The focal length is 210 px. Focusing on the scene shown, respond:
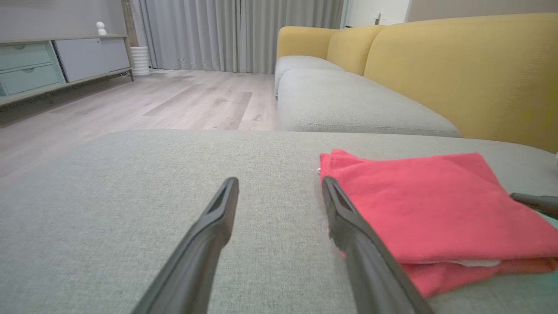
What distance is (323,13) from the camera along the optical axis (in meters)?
3.067

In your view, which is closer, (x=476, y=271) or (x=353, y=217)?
(x=353, y=217)

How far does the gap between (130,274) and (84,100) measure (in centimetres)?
235.1

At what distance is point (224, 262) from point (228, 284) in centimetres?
1.9

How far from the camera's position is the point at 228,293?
15.6 cm

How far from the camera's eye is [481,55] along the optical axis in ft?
2.060

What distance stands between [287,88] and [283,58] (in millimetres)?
1520

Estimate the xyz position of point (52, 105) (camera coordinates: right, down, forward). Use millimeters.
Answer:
(-1862, -498, 1644)

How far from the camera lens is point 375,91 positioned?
0.851 m

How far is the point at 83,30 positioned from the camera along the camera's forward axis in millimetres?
2074

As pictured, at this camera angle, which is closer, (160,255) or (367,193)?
(160,255)

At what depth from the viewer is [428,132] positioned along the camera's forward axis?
0.618 meters

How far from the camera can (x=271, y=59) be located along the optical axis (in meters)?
3.366

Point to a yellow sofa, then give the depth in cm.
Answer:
(457, 65), 71.8 cm

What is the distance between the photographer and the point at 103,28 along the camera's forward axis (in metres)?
2.198

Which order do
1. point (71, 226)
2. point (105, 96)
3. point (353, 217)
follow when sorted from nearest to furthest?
point (353, 217) → point (71, 226) → point (105, 96)

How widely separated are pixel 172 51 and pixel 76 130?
2.601 metres

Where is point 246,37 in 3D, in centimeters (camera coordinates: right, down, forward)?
(-49.0, -196.6, 320.7)
